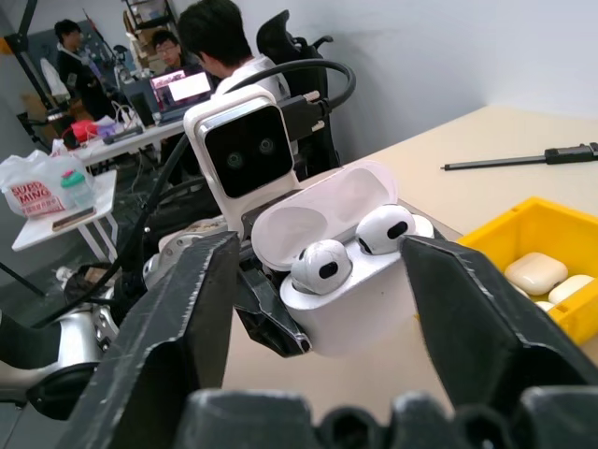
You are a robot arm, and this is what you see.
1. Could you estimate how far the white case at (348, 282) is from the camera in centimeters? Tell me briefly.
The depth is 12.4 centimetres.
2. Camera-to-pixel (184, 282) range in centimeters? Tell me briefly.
Maybe 6.8 centimetres.
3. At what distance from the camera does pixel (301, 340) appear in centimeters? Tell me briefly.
Roughly 12.2 centimetres.
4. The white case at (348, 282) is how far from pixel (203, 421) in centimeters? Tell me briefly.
Looks like 8.1 centimetres.
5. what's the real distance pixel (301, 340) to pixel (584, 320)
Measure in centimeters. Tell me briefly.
It's about 25.8 centimetres.
